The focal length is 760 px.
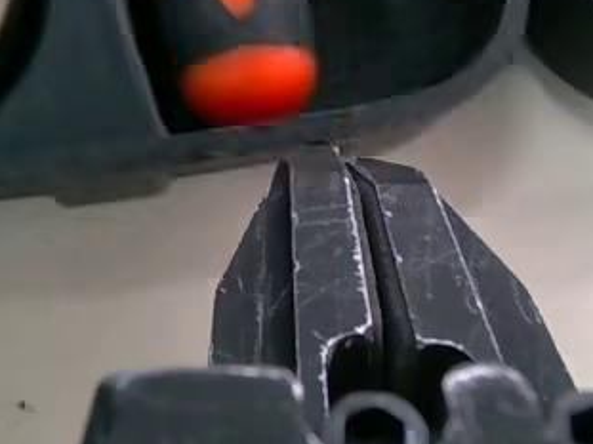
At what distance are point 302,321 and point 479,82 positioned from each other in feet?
0.233

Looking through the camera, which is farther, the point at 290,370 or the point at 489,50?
the point at 489,50

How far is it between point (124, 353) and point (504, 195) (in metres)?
0.073

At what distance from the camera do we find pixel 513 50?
128 millimetres

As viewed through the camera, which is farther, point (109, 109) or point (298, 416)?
point (109, 109)

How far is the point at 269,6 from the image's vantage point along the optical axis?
121mm

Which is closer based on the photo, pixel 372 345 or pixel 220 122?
pixel 372 345

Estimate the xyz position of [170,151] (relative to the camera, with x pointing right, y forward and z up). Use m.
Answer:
(-0.019, 0.112, 0.011)

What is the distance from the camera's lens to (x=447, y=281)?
0.239 feet

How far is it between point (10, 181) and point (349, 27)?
0.069m

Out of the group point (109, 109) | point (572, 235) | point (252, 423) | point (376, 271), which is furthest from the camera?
point (572, 235)

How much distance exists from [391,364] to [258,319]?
0.042 feet

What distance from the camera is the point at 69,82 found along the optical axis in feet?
0.375

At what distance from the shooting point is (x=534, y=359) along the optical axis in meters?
0.066

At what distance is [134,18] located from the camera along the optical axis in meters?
0.122

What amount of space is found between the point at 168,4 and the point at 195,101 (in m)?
0.016

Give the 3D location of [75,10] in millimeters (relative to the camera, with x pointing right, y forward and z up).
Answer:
(-35, 118, 34)

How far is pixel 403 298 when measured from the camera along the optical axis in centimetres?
7.1

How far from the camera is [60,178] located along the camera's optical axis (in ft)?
0.359

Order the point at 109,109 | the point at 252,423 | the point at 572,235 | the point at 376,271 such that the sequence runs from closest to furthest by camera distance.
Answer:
the point at 252,423 < the point at 376,271 < the point at 109,109 < the point at 572,235

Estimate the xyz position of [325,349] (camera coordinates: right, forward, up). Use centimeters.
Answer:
(0.2, 6.5, -1.1)

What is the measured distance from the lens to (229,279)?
77 millimetres

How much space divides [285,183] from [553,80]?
85mm
